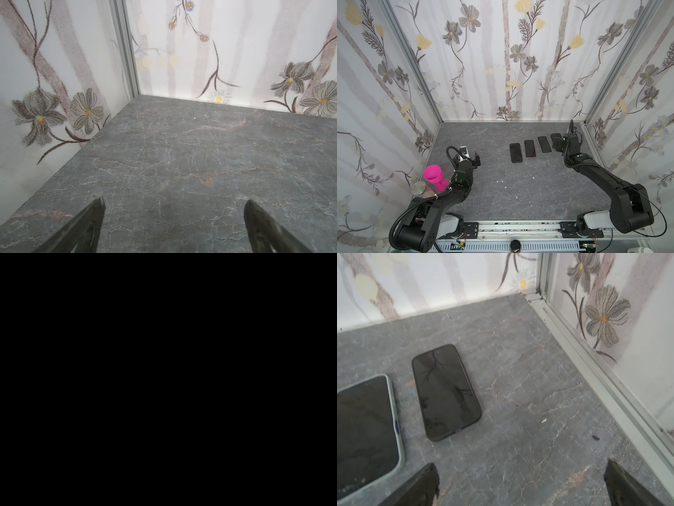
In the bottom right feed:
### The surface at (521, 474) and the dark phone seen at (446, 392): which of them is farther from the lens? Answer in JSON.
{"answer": "dark phone seen at (446, 392)"}

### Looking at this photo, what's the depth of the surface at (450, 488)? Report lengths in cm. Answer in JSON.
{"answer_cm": 19.8}

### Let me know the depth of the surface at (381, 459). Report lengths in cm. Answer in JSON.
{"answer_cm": 21.2}

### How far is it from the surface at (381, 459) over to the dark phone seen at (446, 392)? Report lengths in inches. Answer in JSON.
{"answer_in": 4.0}

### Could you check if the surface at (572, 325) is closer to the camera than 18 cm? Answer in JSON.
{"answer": false}

